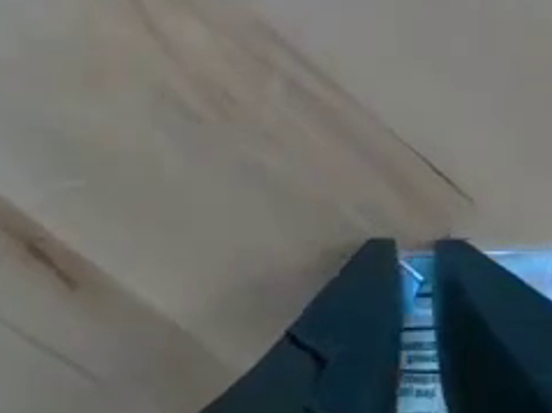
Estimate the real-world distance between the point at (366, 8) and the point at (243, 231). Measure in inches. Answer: approximately 1.4 inches
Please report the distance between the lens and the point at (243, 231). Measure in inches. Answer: approximately 4.1 inches
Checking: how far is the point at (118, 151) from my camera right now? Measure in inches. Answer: approximately 4.0 inches
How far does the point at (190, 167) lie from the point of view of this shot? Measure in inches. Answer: approximately 4.0 inches
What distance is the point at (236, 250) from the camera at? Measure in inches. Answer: approximately 4.2 inches
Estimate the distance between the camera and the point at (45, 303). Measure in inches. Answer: approximately 4.4 inches
